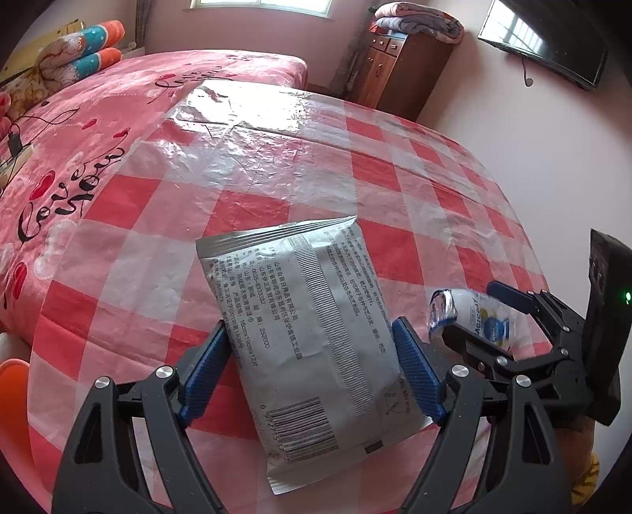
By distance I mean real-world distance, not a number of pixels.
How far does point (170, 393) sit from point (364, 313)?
0.09 metres

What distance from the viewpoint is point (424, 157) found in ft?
1.05

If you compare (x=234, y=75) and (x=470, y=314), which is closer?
(x=470, y=314)

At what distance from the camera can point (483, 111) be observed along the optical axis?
2.495ft

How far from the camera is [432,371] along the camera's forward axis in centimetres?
7.3

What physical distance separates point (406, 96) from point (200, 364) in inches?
66.92

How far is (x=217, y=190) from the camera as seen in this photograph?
0.579 ft

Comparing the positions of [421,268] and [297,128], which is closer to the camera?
[421,268]

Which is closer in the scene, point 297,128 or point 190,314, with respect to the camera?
point 190,314

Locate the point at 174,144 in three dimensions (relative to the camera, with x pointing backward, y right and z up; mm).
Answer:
(-196, -139, 115)

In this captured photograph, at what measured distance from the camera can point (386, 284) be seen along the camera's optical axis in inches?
6.63

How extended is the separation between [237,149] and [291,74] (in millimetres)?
894

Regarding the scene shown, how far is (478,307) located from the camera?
147 millimetres

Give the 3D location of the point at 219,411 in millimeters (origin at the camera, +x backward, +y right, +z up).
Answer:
(-98, -47, -78)

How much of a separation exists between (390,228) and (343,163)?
0.295 ft

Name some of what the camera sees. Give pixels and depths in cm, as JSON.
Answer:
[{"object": "grey foil packet", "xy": [304, 335], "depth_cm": 10.2}, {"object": "red-checked plastic sheet", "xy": [277, 166], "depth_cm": 21.0}]

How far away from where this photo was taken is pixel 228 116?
0.805 ft

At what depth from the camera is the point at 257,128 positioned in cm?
24.1
